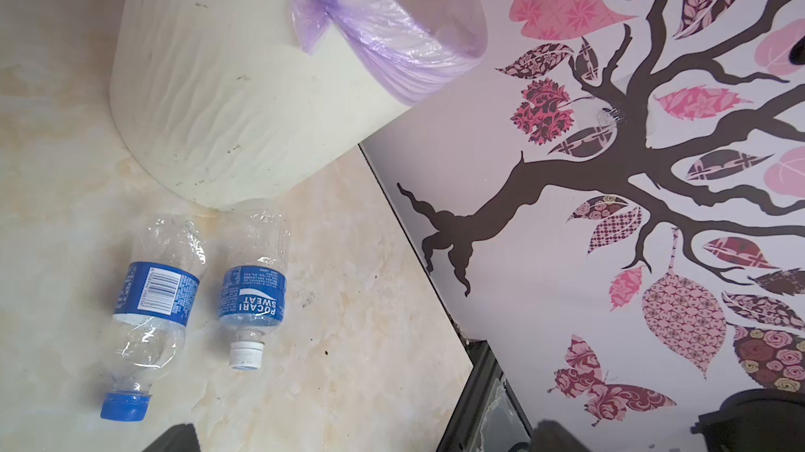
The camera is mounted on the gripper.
**Question:** If a printed copy of the photo were rotated by 180 degrees once, where would the barcode be, right or left?
**Answer:** Right

**Question:** After giving the photo a quarter turn to the right, is the gripper below or above the barcode?
**Answer:** Below

